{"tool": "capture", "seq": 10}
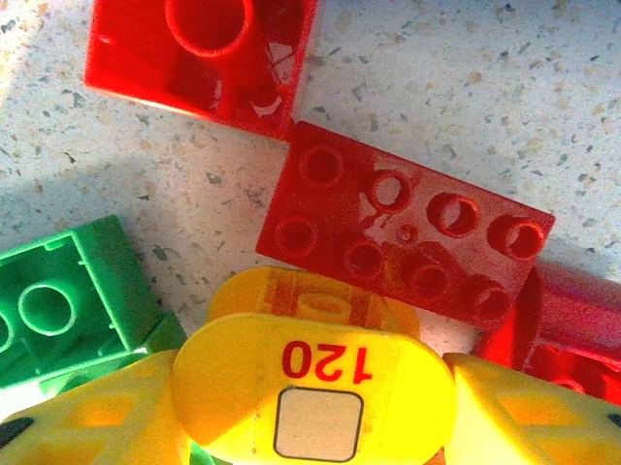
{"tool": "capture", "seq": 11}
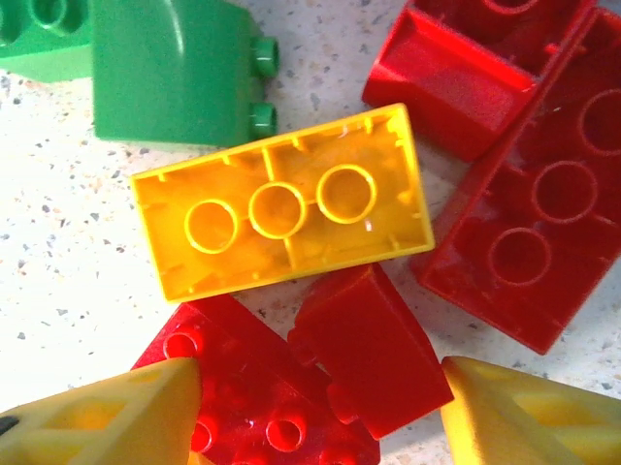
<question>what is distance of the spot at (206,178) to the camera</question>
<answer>Around 9 centimetres</answer>
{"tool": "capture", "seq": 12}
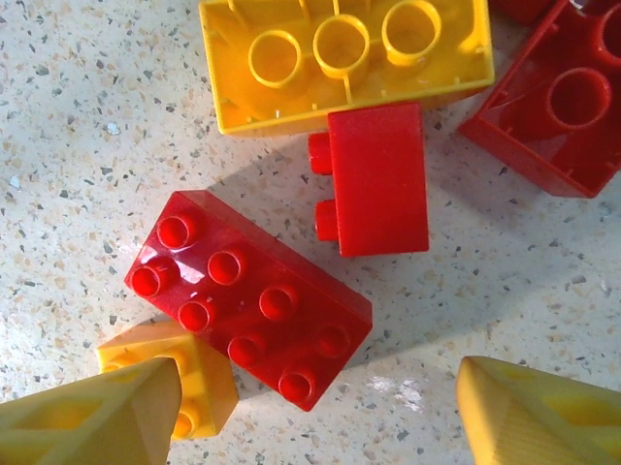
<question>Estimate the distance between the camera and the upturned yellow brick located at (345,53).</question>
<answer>Around 9 centimetres</answer>
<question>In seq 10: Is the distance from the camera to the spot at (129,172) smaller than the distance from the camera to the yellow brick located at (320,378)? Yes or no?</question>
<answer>No</answer>
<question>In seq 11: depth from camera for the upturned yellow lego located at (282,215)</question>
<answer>Around 9 centimetres</answer>
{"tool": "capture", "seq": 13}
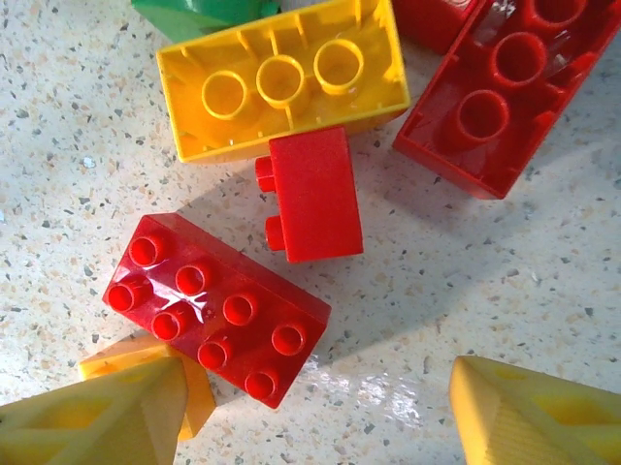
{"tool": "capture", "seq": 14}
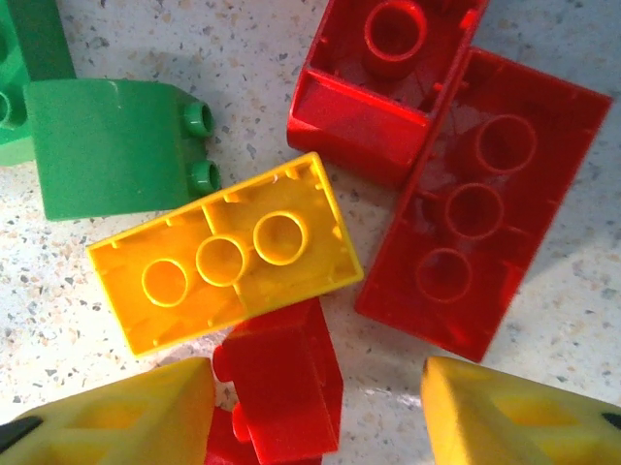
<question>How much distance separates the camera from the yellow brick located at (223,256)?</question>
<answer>Around 10 centimetres</answer>
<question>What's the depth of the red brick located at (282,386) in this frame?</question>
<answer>Around 8 centimetres</answer>
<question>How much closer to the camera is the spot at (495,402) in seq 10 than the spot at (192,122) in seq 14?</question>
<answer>3 centimetres</answer>
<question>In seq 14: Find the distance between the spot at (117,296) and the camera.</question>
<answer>Around 10 centimetres</answer>
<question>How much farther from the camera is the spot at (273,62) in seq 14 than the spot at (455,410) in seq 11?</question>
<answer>2 centimetres</answer>
